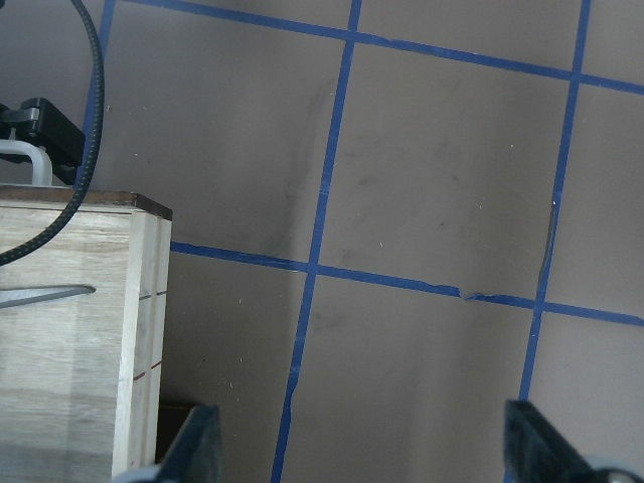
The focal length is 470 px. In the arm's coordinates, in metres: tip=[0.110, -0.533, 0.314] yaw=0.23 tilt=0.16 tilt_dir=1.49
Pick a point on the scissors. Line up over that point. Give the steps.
Scissors: at (14, 297)
Spot straight below the gripper: (324, 315)
Gap right in the image ≈ -0.236 m
Gap up in the image ≈ 0.031 m
Image right, in the arm's axes = (cos(yaw), sin(yaw)) = (cos(0.23), sin(0.23)) = (0.974, 0.228)
Image up, in the arm's axes = (-sin(yaw), cos(yaw)) = (-0.228, 0.974)
Move = gap right × image right + gap up × image up = -0.236 × (0.974, 0.228) + 0.031 × (-0.228, 0.974) = (-0.237, -0.024) m
Target = tip + move = (0.110, -0.533) + (-0.237, -0.024) = (-0.127, -0.557) m
Length of the move = √((-0.237)² + (-0.024)²) = 0.238 m
Already lined up (within 0.02 m)? 0.238 ≥ 0.02, so no
